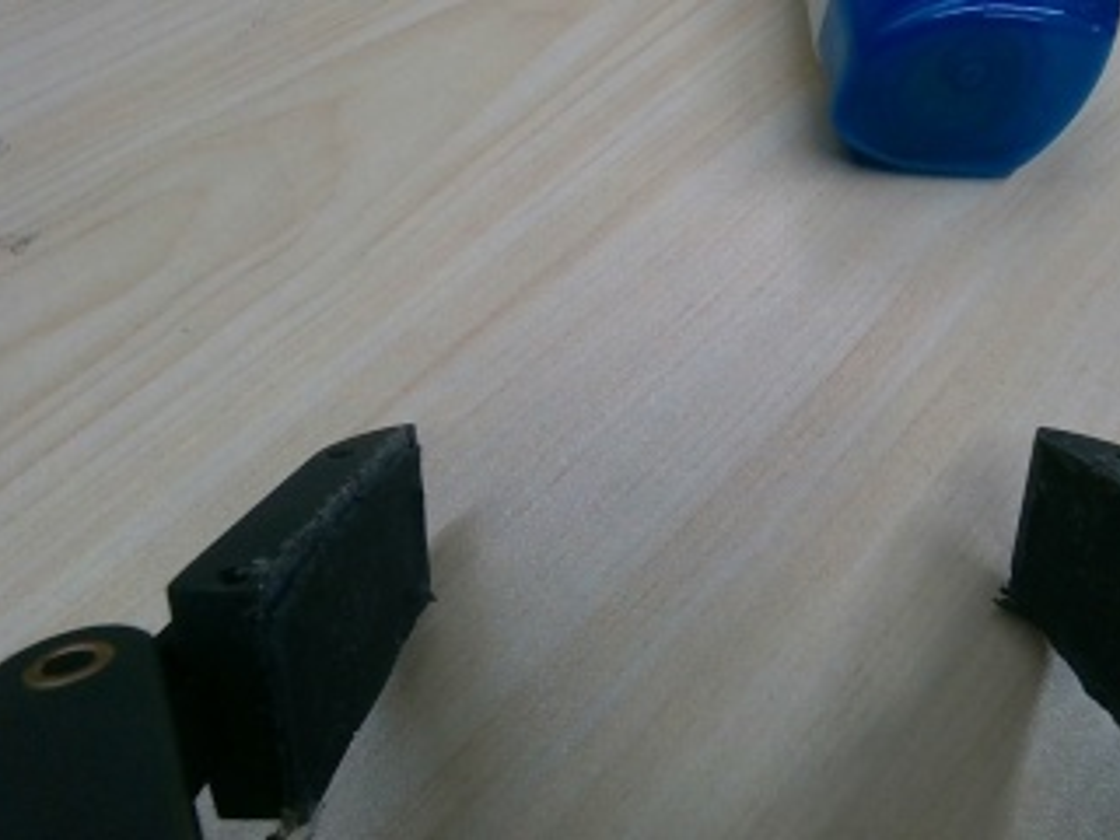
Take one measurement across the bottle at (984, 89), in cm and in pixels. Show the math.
Actual size ≈ 4.1 cm
Opposite edges: (831, 89), (1090, 89)
Apparent size = 1090 - 831 = 259 px
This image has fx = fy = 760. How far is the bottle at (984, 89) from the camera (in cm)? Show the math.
Depth = focal length * actual size / apparent size = 760 * 4.1 / 259 = 12.0 cm
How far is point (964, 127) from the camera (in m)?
0.129
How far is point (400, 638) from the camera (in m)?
0.088
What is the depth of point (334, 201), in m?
0.138
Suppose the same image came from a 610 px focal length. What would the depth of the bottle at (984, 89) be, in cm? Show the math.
Depth = focal length * actual size / apparent size = 610 * 4.1 / 259 = 9.7 cm
